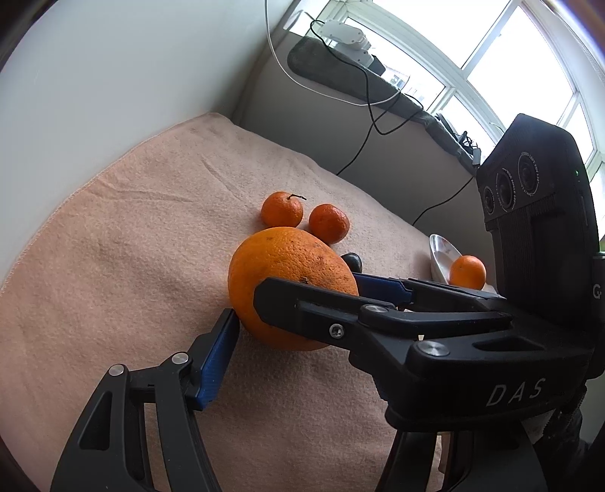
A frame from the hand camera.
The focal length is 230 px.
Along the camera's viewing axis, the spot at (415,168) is 45.0 cm out.
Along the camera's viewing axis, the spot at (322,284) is 10.2 cm out.
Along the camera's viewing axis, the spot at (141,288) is 11.4 cm out.
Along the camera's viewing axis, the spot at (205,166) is 21.3 cm out.
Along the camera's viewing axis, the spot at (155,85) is 14.1 cm out.
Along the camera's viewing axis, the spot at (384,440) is 11.6 cm out.
